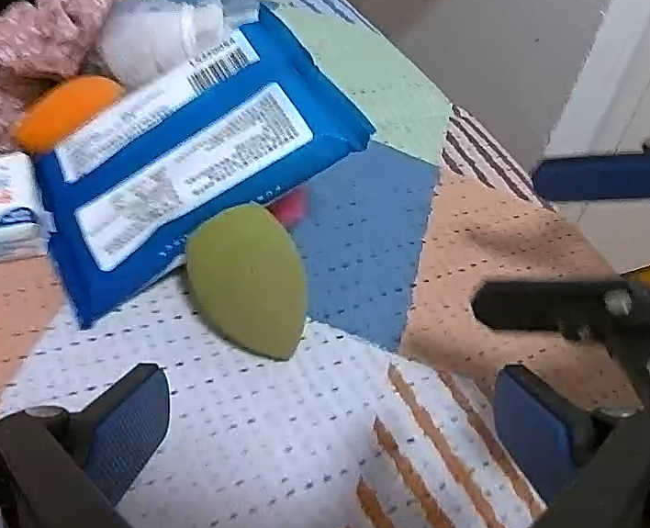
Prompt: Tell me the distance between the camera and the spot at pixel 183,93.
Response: 25.6 cm

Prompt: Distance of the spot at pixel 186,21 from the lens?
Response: 29.9 cm

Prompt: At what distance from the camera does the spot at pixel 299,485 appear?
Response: 21.6 cm

